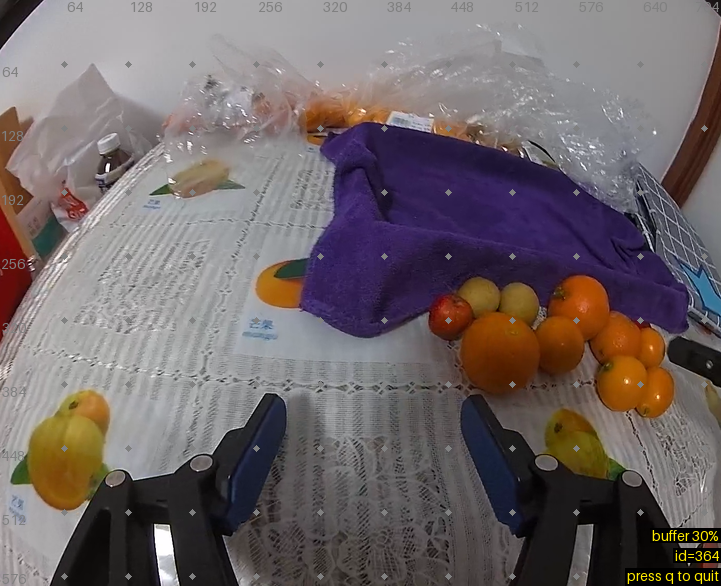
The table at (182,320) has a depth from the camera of 14.8cm.
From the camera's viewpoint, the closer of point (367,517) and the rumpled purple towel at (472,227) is point (367,517).
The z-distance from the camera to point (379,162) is 29.1cm.
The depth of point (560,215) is 29.1cm.
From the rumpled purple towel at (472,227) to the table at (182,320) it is 21.4cm.
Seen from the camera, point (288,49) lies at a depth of 36.1cm.
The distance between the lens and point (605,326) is 15.8cm.
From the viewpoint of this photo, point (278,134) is 30.7cm away.
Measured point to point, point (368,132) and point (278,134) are 9.8cm apart.
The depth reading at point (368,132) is 29.0cm.
